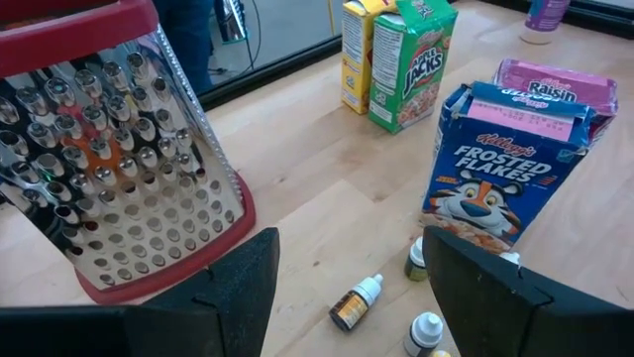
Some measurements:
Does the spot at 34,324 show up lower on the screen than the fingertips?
Yes
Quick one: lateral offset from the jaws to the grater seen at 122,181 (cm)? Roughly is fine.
13 centimeters to the left
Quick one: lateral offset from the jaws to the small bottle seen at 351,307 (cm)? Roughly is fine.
1 centimeter to the right
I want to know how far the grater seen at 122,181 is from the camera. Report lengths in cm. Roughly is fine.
About 20 centimeters
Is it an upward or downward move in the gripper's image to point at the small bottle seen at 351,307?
Down
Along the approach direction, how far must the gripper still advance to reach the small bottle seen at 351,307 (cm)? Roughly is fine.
About 8 centimeters
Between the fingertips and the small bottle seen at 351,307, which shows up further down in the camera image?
The small bottle seen at 351,307
